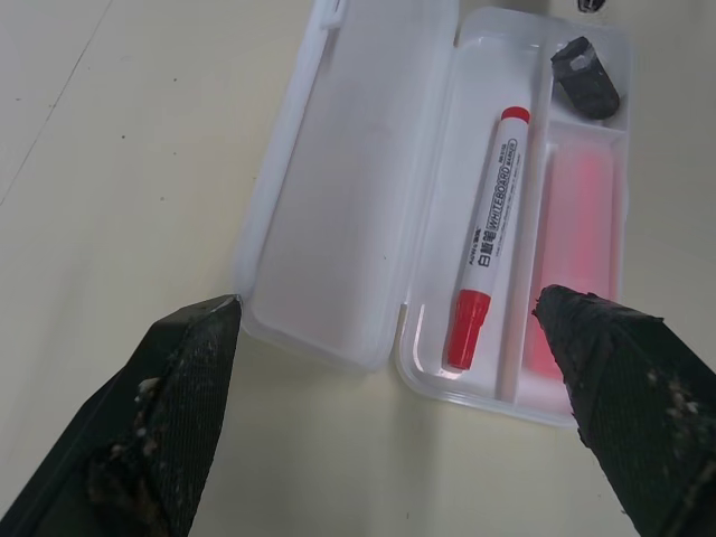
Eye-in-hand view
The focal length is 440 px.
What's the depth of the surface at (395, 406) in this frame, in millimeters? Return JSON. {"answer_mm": 198}
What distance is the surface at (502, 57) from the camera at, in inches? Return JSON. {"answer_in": 9.7}
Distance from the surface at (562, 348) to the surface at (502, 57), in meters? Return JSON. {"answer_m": 0.210}
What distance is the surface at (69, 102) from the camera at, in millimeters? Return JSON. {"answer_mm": 260}
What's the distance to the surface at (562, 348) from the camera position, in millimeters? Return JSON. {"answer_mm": 92}
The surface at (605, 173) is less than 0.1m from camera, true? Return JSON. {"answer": false}
